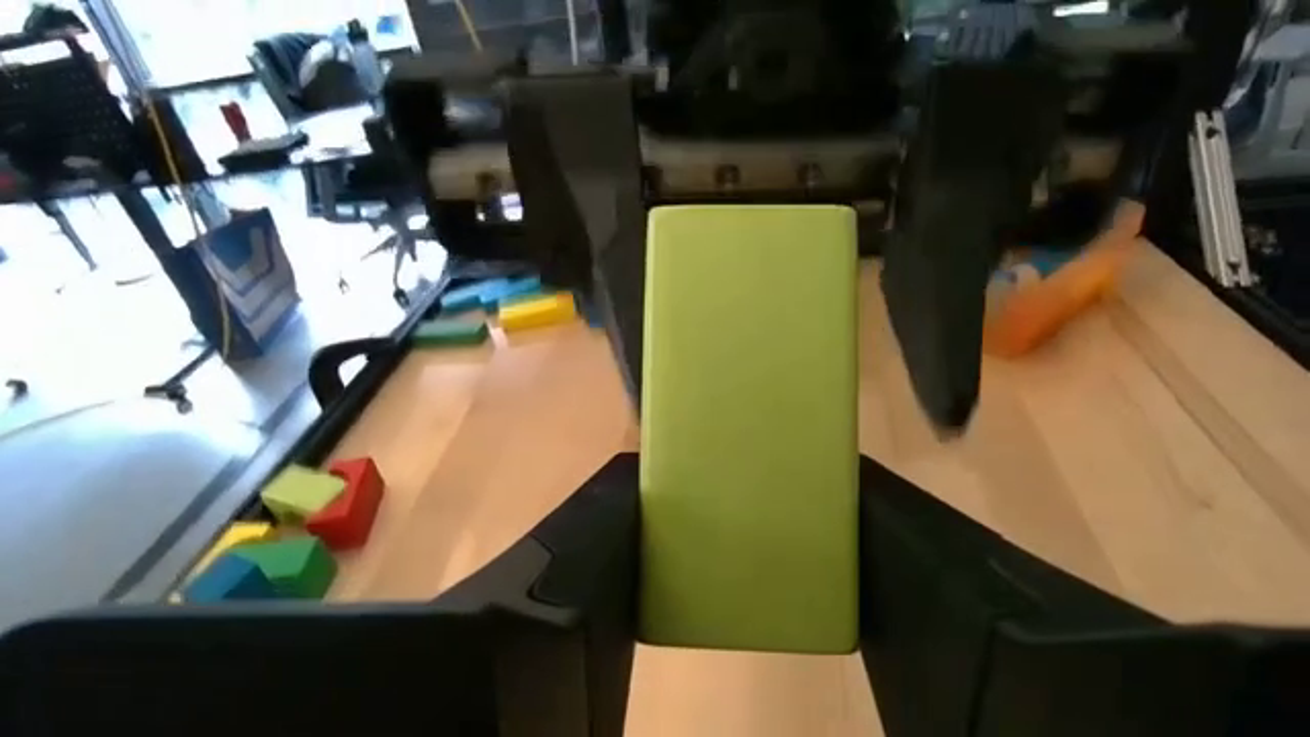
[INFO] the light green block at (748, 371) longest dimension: 6 centimeters
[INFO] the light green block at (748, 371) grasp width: 3 centimeters
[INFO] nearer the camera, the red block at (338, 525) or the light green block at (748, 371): the light green block
